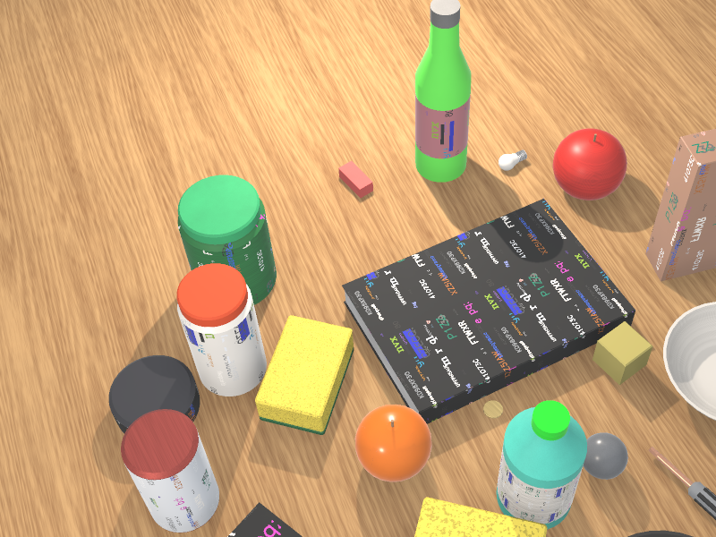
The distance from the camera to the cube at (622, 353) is 979 mm.
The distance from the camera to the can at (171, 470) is 836 mm.
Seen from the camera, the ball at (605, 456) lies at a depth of 913 mm.
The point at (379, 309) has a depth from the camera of 1032 mm.
